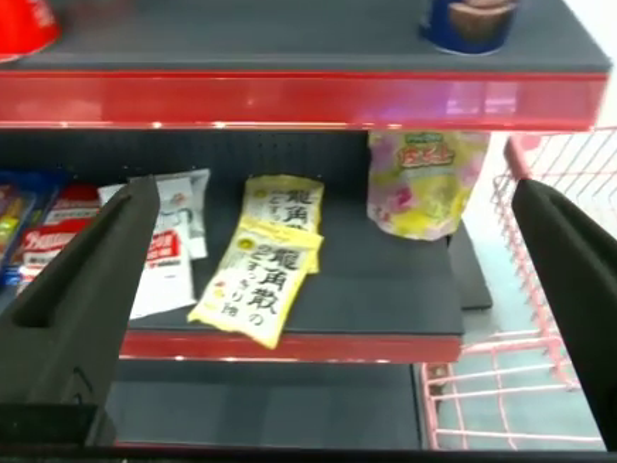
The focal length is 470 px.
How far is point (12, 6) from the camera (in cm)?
31.5
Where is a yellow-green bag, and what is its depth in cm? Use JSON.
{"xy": [426, 179], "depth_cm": 68.8}
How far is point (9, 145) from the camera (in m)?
0.79
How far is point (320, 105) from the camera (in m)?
0.33
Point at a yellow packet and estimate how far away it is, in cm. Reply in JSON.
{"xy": [270, 259], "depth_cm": 69.3}
